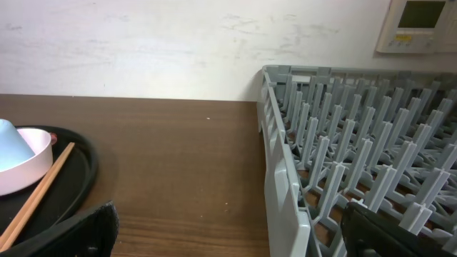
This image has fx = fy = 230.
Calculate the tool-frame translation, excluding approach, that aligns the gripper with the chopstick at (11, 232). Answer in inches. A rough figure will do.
10 inches left / 6 inches down.
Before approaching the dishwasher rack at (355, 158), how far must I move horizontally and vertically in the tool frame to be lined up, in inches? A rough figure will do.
7 inches right / 4 inches down.
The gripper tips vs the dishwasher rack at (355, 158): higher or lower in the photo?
Lower.
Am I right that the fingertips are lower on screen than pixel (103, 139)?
Yes.
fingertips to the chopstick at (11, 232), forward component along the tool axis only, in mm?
115 millimeters.
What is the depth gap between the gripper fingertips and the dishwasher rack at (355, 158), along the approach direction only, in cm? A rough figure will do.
19 centimeters.
